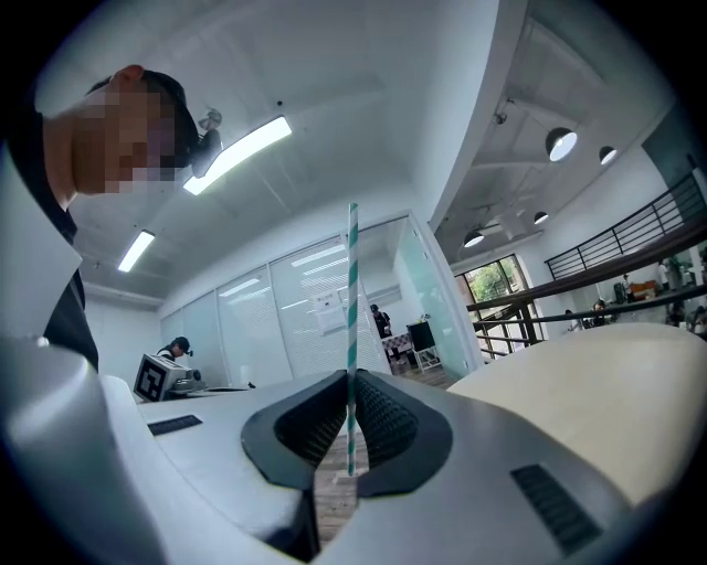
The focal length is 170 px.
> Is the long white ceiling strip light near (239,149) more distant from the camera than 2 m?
no
